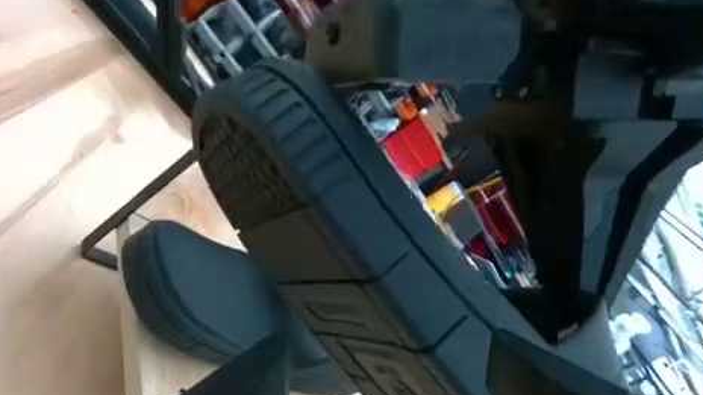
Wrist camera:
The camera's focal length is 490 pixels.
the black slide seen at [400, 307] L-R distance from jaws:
Right 0.005 metres.
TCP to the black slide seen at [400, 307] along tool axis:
0.019 metres.
